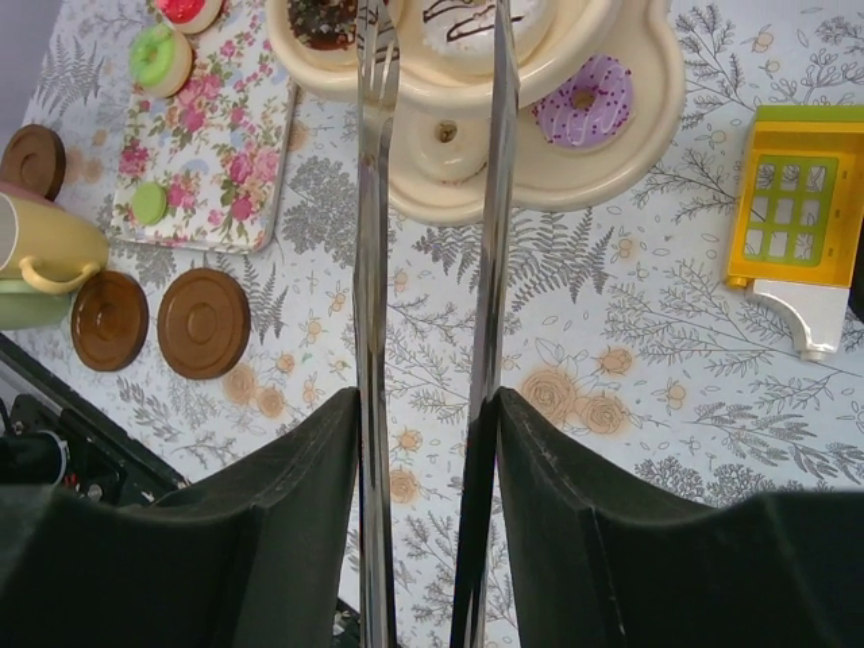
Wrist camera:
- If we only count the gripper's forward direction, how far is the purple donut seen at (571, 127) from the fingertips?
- About 0.261 meters.
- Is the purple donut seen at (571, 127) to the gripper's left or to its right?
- Right.
